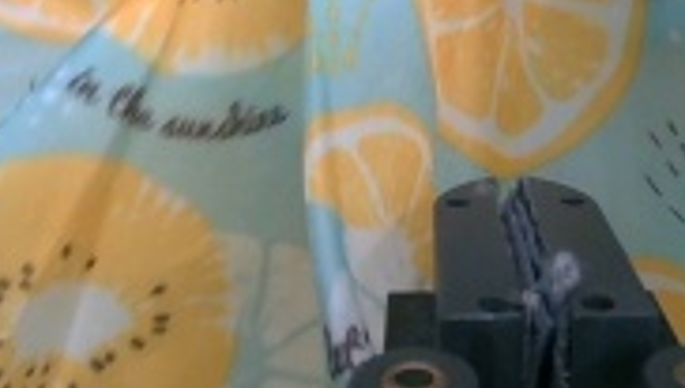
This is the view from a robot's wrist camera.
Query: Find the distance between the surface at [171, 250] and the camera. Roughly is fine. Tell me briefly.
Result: 0.14 meters from the camera.
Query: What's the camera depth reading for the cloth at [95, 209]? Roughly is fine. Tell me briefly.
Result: The cloth at [95, 209] sits about 0.14 meters away.
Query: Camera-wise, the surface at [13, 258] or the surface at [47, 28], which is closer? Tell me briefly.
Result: It looks like the surface at [13, 258] is nearer.
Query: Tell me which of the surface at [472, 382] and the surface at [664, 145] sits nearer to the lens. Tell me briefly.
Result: Looks like the surface at [472, 382].
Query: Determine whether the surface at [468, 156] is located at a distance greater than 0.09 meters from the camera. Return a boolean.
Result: True
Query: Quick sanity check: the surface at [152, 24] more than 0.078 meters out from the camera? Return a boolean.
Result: True
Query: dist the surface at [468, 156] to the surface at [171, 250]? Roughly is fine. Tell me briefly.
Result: approx 0.05 meters
